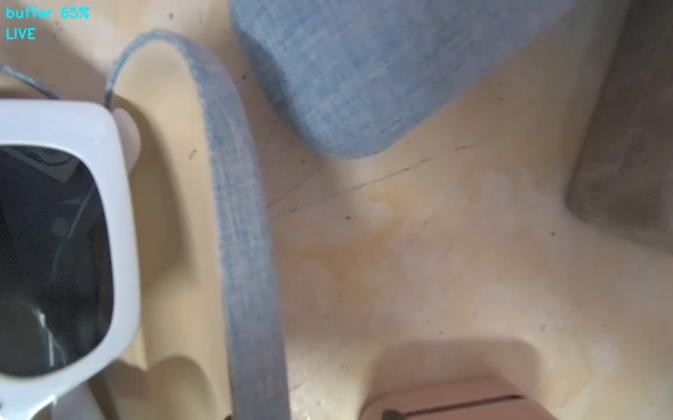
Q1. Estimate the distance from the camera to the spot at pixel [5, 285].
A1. 3.0 inches

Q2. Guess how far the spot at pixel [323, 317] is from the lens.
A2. 4.9 inches

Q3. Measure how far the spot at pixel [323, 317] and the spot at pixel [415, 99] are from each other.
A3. 2.9 inches

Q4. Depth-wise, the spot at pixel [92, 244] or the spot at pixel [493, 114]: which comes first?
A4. The spot at pixel [92, 244]

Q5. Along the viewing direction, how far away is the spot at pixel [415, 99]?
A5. 3.8 inches

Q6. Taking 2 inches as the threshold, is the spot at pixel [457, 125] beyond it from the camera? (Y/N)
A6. Y

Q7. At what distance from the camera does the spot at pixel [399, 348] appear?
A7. 5.2 inches

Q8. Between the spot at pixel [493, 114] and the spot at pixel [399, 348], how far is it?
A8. 3.4 inches

